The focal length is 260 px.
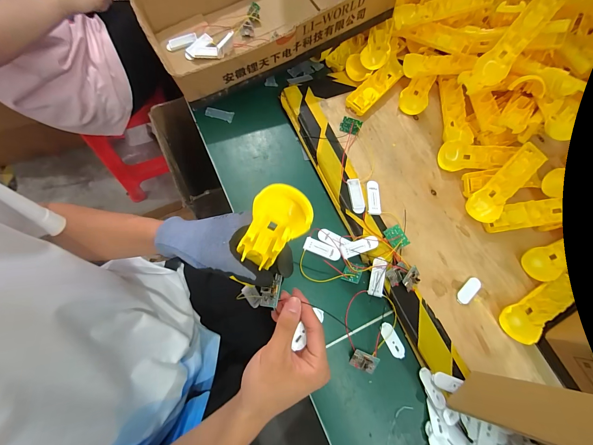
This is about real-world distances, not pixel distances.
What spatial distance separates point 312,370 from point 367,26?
0.564 m

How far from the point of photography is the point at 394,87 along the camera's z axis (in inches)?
19.99

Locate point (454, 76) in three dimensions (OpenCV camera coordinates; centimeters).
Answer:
(30.5, -28.1, 50.7)

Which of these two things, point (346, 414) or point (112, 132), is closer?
point (346, 414)

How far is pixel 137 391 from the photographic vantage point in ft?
1.061

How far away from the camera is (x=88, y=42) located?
1.993ft

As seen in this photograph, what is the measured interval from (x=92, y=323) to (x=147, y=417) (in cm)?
14.7

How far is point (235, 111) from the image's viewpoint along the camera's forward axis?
476 mm

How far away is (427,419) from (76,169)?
4.898 feet

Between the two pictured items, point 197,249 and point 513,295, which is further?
point 513,295

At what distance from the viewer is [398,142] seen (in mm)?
476

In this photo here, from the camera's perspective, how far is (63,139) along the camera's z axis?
1118 mm

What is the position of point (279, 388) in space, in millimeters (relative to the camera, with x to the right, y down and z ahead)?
(-16, 156, 247)

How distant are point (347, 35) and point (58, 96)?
643 mm

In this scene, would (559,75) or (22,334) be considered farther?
(559,75)

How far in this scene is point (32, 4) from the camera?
17.34 inches

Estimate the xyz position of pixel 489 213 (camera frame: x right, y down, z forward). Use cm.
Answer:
(30.6, -1.4, 41.5)

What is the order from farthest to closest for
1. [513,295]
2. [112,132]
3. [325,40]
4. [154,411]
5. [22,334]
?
1. [112,132]
2. [325,40]
3. [513,295]
4. [154,411]
5. [22,334]

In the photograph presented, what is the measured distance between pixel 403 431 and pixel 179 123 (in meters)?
0.818

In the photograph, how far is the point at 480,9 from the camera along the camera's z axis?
1.642ft

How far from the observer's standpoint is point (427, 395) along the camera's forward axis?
35.7 cm

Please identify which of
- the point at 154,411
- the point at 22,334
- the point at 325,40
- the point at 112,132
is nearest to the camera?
the point at 22,334

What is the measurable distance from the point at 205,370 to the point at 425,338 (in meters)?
0.339
